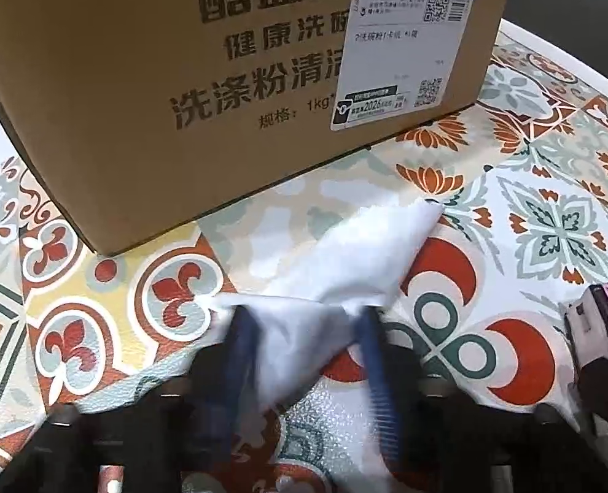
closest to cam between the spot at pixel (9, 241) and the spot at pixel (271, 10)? spot at pixel (271, 10)
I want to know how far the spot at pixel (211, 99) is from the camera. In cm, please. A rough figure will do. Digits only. 12
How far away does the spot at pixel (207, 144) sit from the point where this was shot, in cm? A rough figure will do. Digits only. 13
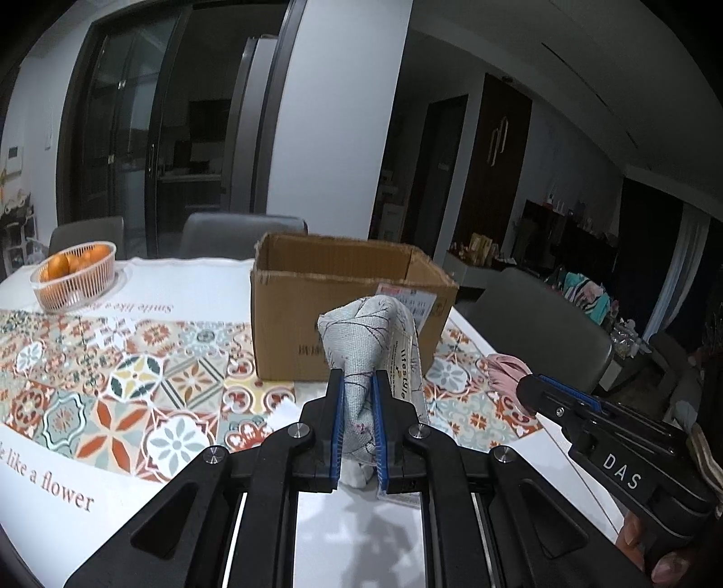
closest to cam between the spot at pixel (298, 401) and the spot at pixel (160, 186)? spot at pixel (298, 401)
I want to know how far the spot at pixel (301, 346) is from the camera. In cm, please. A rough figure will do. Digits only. 31
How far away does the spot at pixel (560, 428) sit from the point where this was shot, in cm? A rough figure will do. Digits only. 31
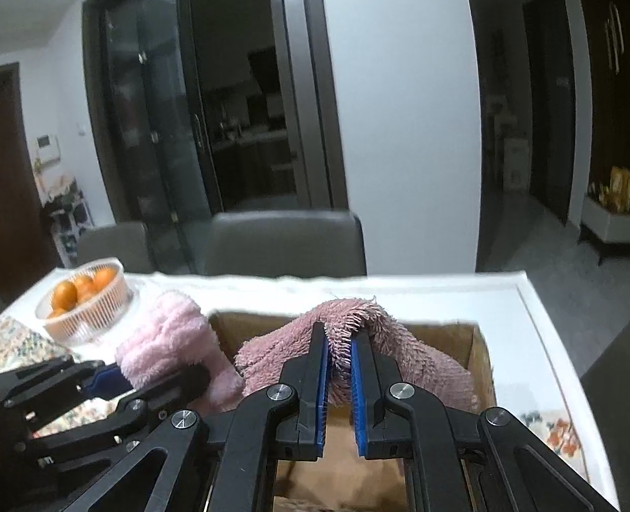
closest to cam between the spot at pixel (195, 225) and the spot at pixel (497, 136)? spot at pixel (195, 225)
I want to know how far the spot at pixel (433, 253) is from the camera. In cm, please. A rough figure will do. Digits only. 140
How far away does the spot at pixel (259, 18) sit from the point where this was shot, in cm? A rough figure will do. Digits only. 272
